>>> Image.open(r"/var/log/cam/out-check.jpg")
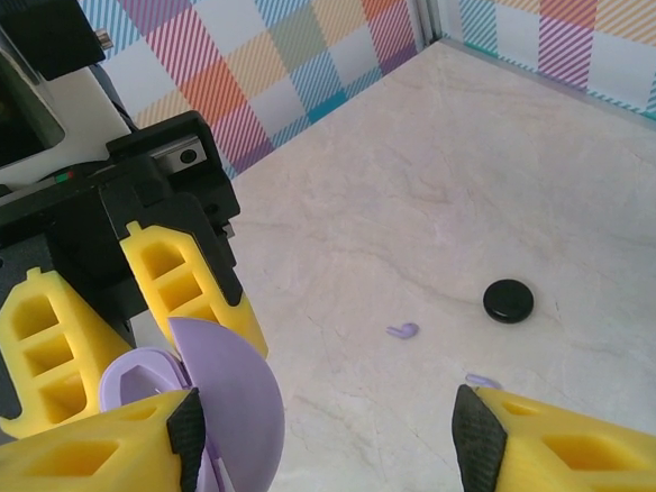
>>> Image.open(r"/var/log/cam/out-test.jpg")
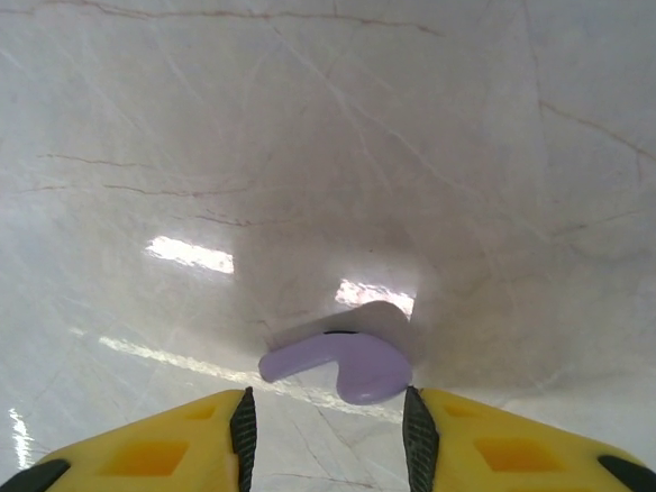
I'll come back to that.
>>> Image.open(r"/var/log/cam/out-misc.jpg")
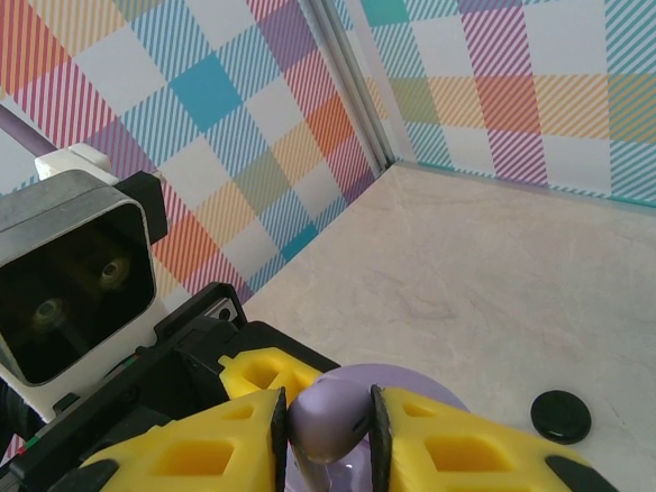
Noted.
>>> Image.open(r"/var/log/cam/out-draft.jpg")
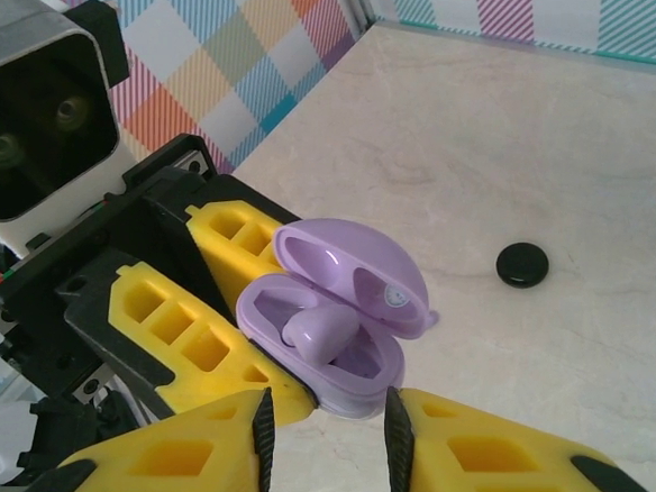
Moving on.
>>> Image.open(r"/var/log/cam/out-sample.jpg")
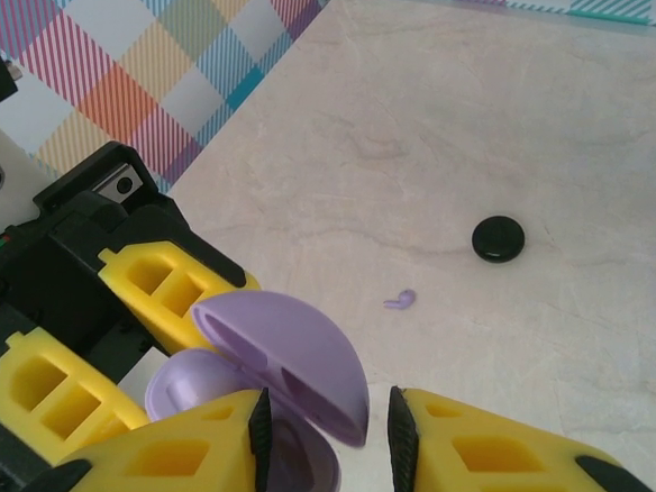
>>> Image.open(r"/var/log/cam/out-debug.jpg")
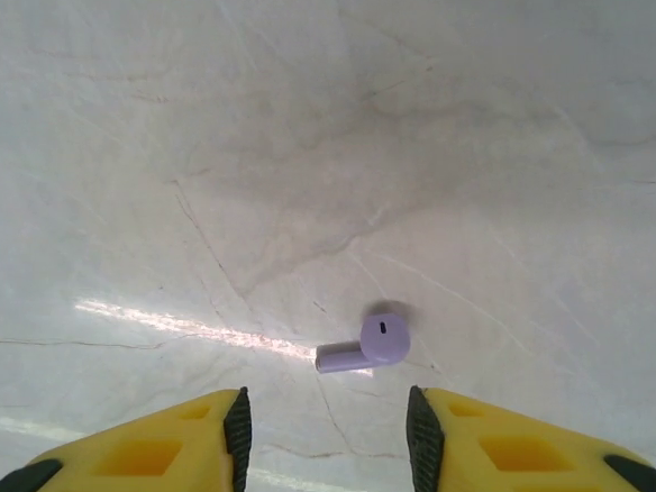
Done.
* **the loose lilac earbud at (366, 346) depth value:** 5.6in.
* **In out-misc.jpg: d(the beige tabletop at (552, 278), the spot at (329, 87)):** 19.8in.
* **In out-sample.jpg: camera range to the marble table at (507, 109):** 20.3in.
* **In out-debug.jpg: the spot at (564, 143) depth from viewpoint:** 4.9in.
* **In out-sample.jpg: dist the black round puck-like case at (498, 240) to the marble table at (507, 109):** 7.1in.
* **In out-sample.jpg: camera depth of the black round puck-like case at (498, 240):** 17.0in.
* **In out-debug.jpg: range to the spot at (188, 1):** 4.6in.
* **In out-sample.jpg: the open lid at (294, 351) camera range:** 3.4in.
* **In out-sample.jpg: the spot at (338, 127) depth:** 24.1in.
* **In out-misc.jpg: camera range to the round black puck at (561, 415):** 15.8in.
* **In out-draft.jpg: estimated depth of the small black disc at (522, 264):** 17.5in.
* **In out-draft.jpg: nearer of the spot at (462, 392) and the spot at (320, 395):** The spot at (320, 395).
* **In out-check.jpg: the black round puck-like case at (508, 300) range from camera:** 18.0in.
